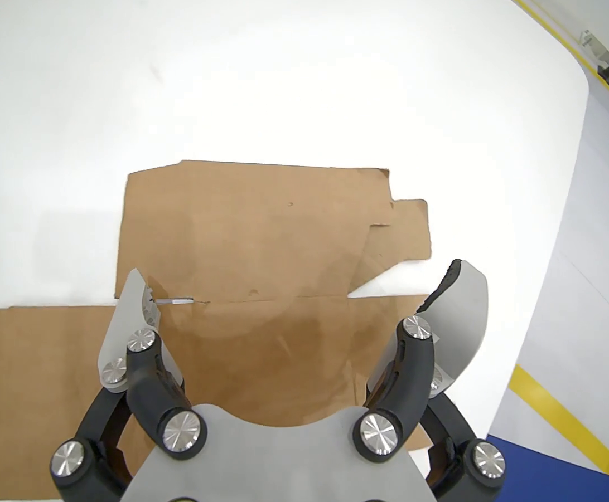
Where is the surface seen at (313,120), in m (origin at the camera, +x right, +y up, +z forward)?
(0.004, 0.084, 0.174)

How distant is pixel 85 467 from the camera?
0.190 ft

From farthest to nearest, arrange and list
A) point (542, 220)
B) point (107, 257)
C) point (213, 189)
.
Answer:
1. point (542, 220)
2. point (213, 189)
3. point (107, 257)

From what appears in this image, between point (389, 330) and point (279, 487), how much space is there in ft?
0.358

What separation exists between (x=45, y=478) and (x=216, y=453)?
109 millimetres

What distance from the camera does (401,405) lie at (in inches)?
2.62

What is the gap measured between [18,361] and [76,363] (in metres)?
0.024

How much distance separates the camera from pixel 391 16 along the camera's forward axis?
22.9cm

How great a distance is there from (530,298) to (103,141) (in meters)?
0.277

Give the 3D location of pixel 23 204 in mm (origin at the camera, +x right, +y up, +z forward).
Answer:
(-138, 22, 121)

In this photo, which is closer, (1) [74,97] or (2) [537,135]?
(1) [74,97]

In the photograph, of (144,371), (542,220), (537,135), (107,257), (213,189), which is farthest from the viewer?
(537,135)

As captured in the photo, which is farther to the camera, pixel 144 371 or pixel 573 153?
pixel 573 153

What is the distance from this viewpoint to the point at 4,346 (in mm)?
104

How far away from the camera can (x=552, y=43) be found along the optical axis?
29.5 centimetres

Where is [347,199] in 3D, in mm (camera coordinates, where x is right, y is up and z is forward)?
(24, 29, 162)

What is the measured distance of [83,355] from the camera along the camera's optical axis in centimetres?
11.1

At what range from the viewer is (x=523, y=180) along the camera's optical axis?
8.11 inches

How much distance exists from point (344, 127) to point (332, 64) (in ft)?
0.185

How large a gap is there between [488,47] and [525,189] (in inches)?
6.37

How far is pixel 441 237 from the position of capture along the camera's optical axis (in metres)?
0.170

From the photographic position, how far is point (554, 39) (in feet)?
0.988

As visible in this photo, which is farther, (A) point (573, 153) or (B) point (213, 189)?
(A) point (573, 153)
